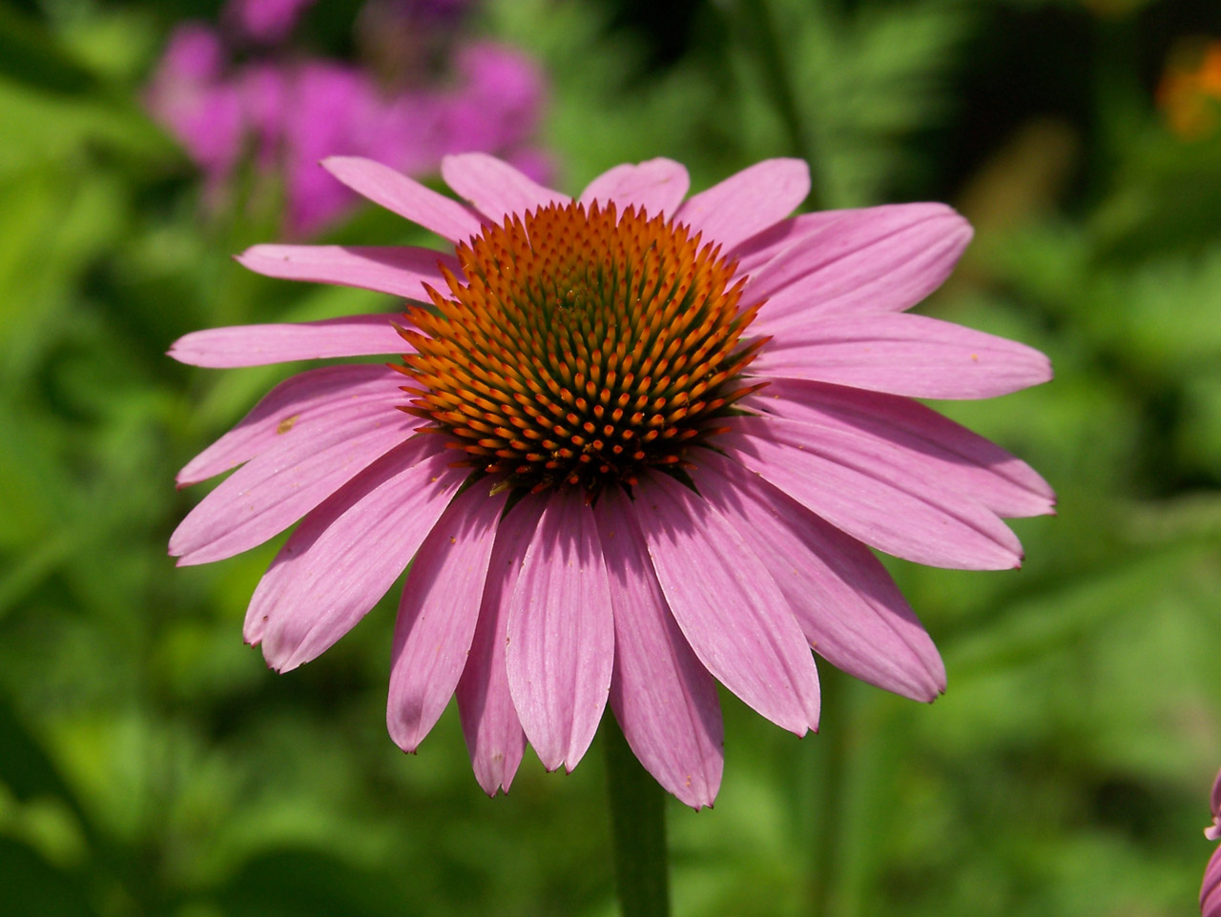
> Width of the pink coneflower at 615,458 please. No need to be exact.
About 9 cm across.
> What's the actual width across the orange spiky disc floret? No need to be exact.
Approximately 4 cm.
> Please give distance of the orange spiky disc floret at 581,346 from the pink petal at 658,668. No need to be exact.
It's about 4 cm.
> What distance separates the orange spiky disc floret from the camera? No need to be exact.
Close to 17 cm.
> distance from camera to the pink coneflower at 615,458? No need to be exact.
17 cm.
